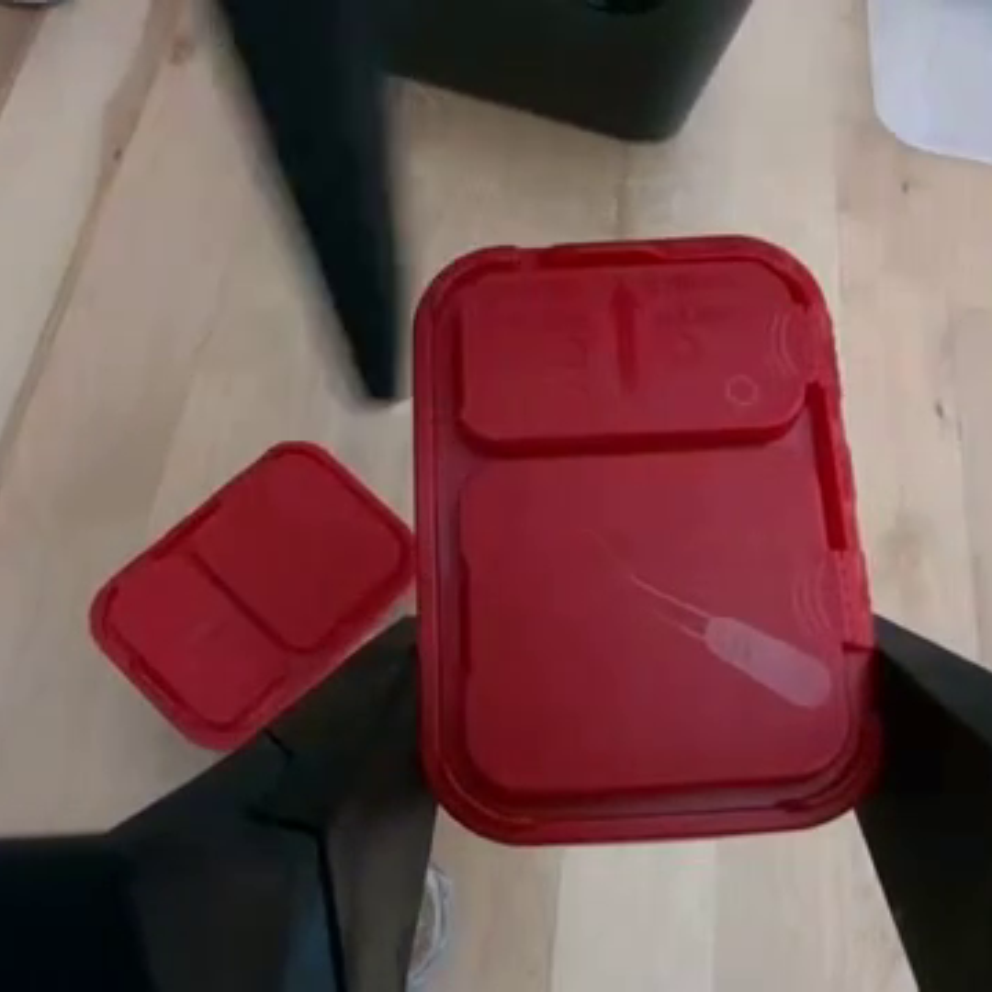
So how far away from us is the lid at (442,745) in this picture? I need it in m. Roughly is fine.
0.09 m.
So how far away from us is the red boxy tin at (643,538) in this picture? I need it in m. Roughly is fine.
0.09 m.
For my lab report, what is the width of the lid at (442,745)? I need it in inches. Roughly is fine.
2 in.
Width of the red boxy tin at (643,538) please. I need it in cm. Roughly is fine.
4 cm.
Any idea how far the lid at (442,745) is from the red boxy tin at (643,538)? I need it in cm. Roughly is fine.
3 cm.
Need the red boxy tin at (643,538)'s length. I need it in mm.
63 mm.
